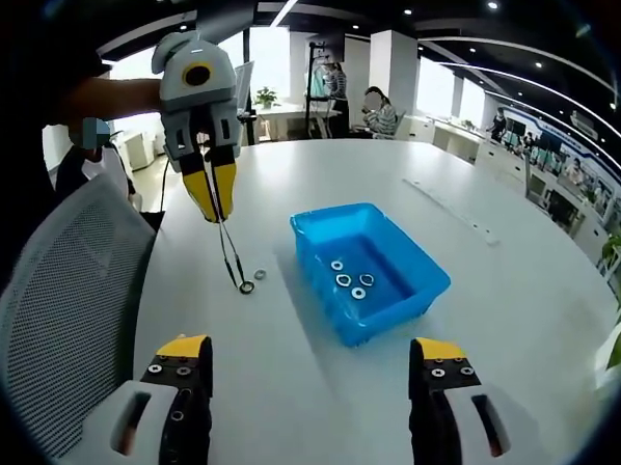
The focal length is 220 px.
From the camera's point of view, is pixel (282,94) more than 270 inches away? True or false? False.
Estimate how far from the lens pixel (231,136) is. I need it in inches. Roughly 7.3 inches from the viewpoint.
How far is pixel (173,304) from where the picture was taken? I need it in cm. Roughly 21.3 centimeters.
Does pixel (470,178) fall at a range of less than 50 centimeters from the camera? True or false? False.
